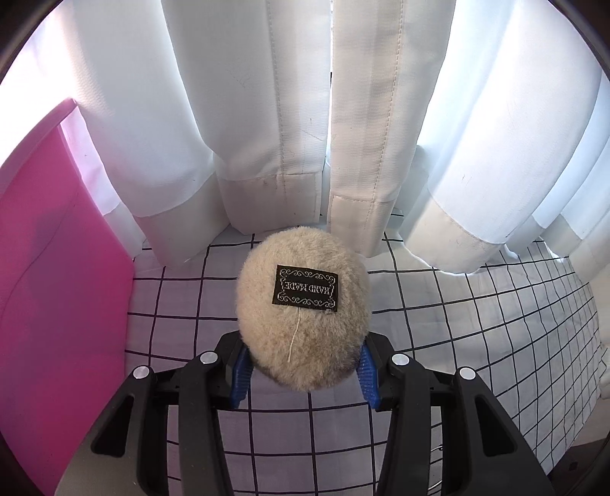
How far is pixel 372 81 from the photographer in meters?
0.10

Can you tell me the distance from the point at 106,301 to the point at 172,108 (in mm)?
162

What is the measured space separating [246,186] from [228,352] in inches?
5.94

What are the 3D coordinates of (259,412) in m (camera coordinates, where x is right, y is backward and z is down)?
(-0.034, -0.147, 0.120)

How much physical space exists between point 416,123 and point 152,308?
269 millimetres

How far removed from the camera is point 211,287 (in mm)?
205

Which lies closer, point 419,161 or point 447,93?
point 447,93

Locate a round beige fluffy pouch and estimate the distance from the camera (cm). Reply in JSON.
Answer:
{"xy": [302, 309], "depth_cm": 8.3}

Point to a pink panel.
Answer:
[57,267]

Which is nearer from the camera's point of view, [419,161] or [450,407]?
[450,407]

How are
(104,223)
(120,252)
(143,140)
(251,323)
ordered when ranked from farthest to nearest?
(120,252) > (104,223) > (143,140) > (251,323)

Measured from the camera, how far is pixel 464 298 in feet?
0.68

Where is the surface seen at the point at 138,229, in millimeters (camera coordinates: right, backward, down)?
(-183, -211, -28)

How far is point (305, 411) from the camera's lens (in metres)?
0.15

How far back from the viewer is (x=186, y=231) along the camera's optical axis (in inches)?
7.83

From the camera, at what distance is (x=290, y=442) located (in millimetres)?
134

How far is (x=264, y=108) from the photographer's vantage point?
0.460 feet

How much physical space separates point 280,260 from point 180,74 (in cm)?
14.7

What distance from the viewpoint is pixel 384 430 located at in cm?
13.9
